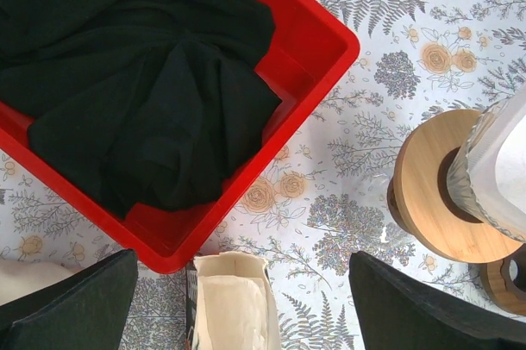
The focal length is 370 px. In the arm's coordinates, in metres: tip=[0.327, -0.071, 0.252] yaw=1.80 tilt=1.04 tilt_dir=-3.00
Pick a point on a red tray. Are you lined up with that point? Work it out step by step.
Red tray: pixel (315, 47)
Where the gripper would land if lowered vertically: (221, 262)
Offset right in the picture ≈ 0.100 m
Offset up in the picture ≈ 0.226 m
Picture right, in the arm's axes = (cos(yaw), sin(yaw)) = (cos(1.80), sin(1.80)) = (-0.227, 0.974)
Picture up, in the arm's axes = (-sin(yaw), cos(yaw)) = (-0.974, -0.227)
Move = offset right × picture right + offset up × picture up = 0.100 × (-0.227, 0.974) + 0.226 × (-0.974, -0.227) = (-0.243, 0.046) m
Target = tip + move = (0.327, -0.071) + (-0.243, 0.046) = (0.084, -0.025) m
Distance to move = √((-0.243)² + 0.046²) = 0.247 m
Lined up (within 0.02 m)? 0.247 ≥ 0.02, so no
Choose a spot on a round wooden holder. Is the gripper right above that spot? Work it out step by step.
Round wooden holder: pixel (461, 239)
Where the gripper would land if lowered vertically: (221, 262)
Offset right in the picture ≈ 0.177 m
Offset up in the picture ≈ 0.017 m
Picture right, in the arm's axes = (cos(yaw), sin(yaw)) = (cos(1.80), sin(1.80)) = (-0.227, 0.974)
Picture up, in the arm's axes = (-sin(yaw), cos(yaw)) = (-0.974, -0.227)
Move = offset right × picture right + offset up × picture up = 0.177 × (-0.227, 0.974) + 0.017 × (-0.974, -0.227) = (-0.057, 0.169) m
Target = tip + move = (0.327, -0.071) + (-0.057, 0.169) = (0.270, 0.098) m
Distance to move = √((-0.057)² + 0.169²) = 0.178 m
Lined up (within 0.02 m)? 0.178 ≥ 0.02, so no
